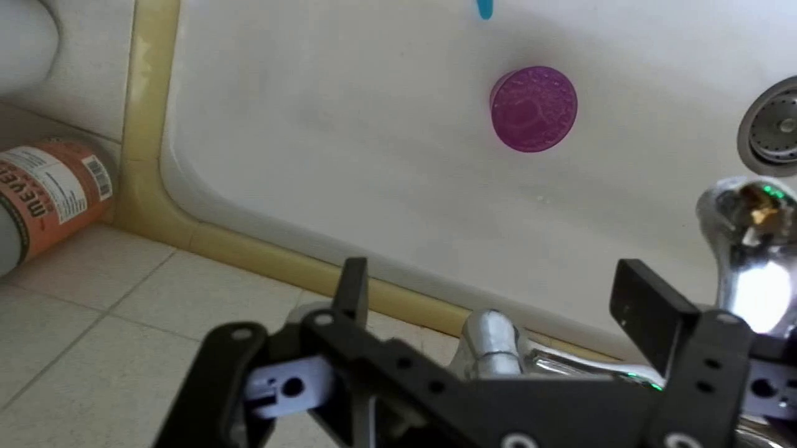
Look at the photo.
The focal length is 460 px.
Prompt: Could you tell me the width of the magenta plastic-looking cup at (532, 97)? No need to be exact.
Response: Around 76 mm.

